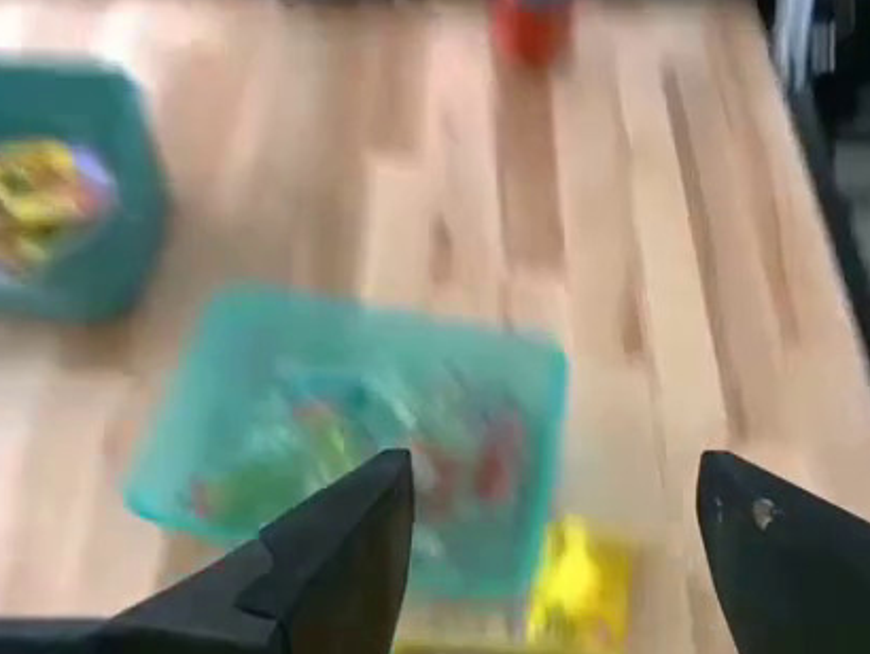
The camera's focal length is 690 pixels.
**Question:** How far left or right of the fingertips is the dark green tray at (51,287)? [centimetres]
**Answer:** 24.8 centimetres left

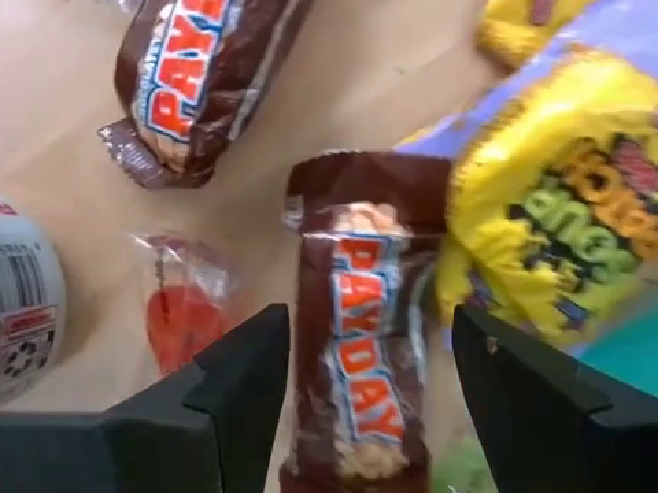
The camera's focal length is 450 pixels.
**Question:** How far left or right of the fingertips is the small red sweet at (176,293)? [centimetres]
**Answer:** 5.4 centimetres left

